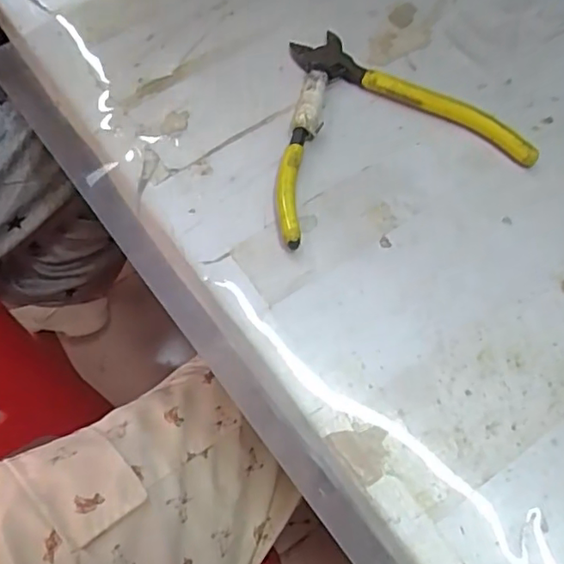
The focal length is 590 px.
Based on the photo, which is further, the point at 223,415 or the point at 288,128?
the point at 223,415

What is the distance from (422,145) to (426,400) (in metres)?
0.143

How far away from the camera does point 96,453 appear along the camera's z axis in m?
0.446

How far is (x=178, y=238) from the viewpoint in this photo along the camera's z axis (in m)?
0.300

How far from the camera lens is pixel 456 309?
0.263 metres

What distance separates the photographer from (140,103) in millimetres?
352

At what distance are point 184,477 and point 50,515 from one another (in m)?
0.096

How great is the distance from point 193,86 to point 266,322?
6.64 inches

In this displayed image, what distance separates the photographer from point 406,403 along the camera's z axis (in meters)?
0.243

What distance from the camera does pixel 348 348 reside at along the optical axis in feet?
0.843

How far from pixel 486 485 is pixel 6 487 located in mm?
356

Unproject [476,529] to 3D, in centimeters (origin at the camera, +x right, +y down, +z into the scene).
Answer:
(7.1, 9.1, 21.5)

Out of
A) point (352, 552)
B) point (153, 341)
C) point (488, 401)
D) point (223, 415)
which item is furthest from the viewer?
point (153, 341)

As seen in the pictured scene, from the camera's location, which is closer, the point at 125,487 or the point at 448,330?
the point at 448,330

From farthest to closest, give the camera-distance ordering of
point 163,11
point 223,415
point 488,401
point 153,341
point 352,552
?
1. point 153,341
2. point 223,415
3. point 163,11
4. point 488,401
5. point 352,552

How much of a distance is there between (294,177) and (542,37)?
0.183 metres

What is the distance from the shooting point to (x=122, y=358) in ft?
3.619

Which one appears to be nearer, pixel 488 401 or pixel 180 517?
pixel 488 401

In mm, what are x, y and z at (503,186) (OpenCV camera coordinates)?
(111, -47, 293)

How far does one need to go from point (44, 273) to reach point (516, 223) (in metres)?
0.689

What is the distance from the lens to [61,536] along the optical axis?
39.8 centimetres

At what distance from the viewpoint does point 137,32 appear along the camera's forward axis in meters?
0.388

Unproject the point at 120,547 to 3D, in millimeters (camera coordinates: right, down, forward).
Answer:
(-111, 182, 403)
